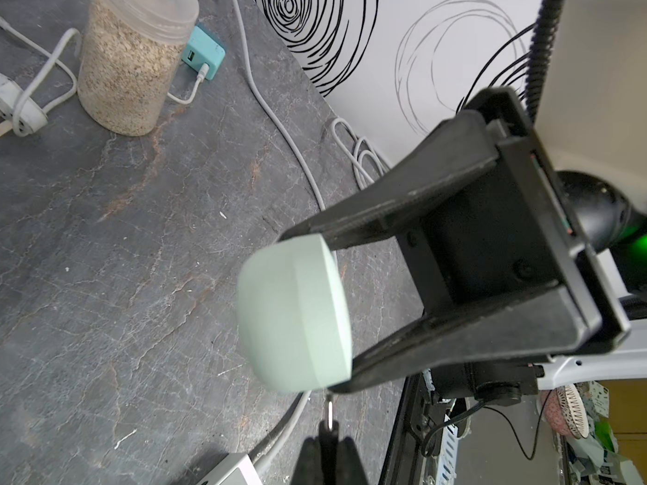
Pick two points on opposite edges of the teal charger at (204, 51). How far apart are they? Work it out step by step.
True size ≈ 4.2 cm
Opposite edges: (192, 68), (214, 39)
Size in pixels = √((214 - 192)² + (68 - 39)²) = 36 px
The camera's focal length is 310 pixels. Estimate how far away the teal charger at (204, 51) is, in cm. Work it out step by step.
Distance from the camera = focal length · true size / size in pixels = 310 · 4.2 / 36 = 36.2 cm
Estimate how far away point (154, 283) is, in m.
0.269
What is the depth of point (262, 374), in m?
0.086
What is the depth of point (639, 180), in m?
0.097
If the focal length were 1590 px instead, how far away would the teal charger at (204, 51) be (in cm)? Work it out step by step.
Distance from the camera = focal length · true size / size in pixels = 1590 · 4.2 / 36 = 185.5 cm
